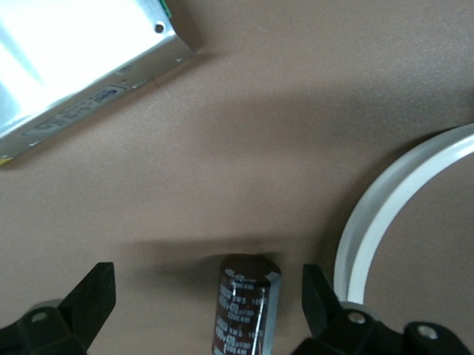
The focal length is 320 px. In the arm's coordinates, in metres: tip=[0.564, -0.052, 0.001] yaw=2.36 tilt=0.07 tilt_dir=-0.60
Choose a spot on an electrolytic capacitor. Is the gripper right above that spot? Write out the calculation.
Electrolytic capacitor: pixel (244, 306)
Going straight down, the gripper lands at: (210, 273)
Error right in the image ≈ 0.018 m
Error up in the image ≈ -0.003 m
Image right, in the arm's axes = (cos(yaw), sin(yaw)) = (cos(2.36), sin(2.36)) = (-0.710, 0.704)
Image up, in the arm's axes = (-sin(yaw), cos(yaw)) = (-0.704, -0.710)
Move = error right × image right + error up × image up = 0.018 × (-0.710, 0.704) + (-0.003) × (-0.704, -0.710) = (-0.011, 0.015) m
Goal = tip + move = (0.564, -0.052) + (-0.011, 0.015) = (0.553, -0.037) m
Length of the move = √((-0.011)² + 0.015²) = 0.019 m
Lined up (within 0.02 m)? 0.019 < 0.02, so yes
